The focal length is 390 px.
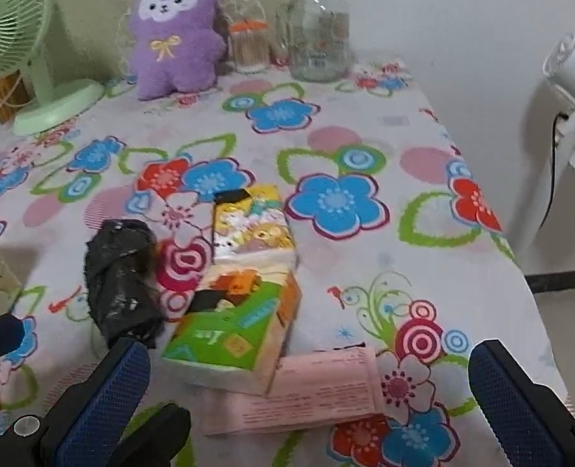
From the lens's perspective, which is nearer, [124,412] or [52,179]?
[124,412]

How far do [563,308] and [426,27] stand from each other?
0.971m

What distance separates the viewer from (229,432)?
0.175 meters

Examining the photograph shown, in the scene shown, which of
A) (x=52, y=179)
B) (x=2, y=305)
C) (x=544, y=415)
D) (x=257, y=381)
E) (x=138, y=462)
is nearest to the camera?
(x=544, y=415)

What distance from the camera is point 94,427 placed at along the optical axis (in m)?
0.075

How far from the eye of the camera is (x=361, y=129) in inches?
15.38

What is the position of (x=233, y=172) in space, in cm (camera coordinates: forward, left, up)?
(34.7, 4.9, 5.5)

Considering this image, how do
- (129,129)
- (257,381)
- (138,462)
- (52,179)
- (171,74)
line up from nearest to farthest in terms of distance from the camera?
(138,462) → (257,381) → (52,179) → (129,129) → (171,74)

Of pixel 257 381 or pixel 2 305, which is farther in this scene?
pixel 2 305

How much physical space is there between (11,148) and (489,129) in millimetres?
842

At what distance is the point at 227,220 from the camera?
0.260 m

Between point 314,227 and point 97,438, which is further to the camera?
point 314,227

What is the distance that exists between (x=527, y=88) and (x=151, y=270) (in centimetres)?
71.8

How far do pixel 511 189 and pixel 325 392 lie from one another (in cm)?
78.0

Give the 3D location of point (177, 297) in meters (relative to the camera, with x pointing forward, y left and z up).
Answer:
(0.246, 0.072, -0.042)

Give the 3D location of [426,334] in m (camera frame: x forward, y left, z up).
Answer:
(0.208, -0.079, -0.058)

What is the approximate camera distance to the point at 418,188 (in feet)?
1.012

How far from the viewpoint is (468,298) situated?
0.223m

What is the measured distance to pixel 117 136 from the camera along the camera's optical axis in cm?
43.9

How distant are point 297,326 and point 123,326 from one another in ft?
0.331

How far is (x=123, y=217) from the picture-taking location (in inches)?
12.23

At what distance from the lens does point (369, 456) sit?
0.162m

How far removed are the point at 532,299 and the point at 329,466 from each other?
0.165 m
